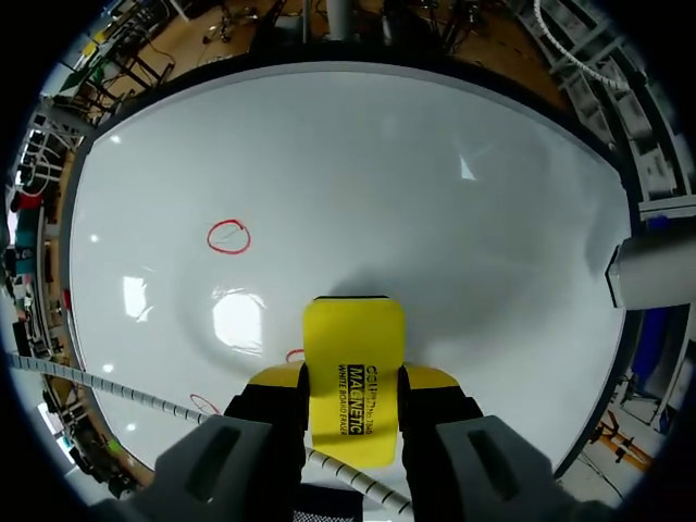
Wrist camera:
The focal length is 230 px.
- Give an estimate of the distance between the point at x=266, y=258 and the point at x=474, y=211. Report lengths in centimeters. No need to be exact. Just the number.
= 15
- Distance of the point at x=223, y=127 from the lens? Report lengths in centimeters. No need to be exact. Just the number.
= 14
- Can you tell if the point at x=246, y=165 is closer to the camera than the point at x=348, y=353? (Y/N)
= N
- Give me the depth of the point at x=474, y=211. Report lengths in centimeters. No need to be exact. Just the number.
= 14
